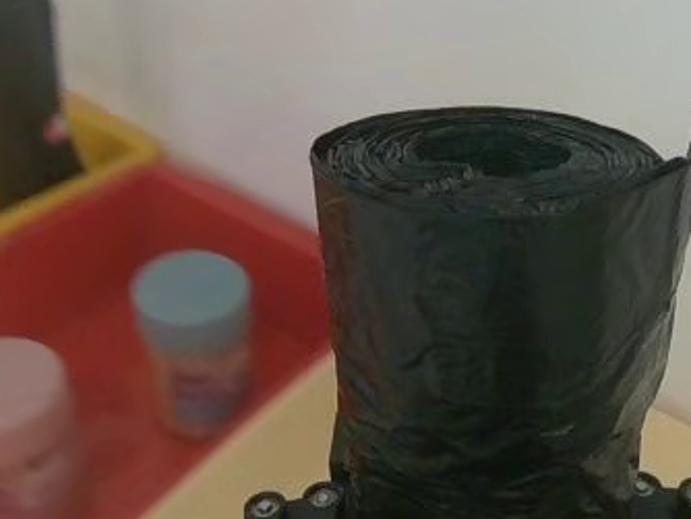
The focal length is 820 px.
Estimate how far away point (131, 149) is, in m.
0.458
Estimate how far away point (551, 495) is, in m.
0.121
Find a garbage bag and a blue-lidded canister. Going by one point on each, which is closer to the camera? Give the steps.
Garbage bag: at (503, 247), depth ≈ 9.5 cm
Blue-lidded canister: at (189, 294), depth ≈ 35.2 cm
Comparison: 9.5 < 35.2
Closer to the camera: garbage bag
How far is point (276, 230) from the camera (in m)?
0.414
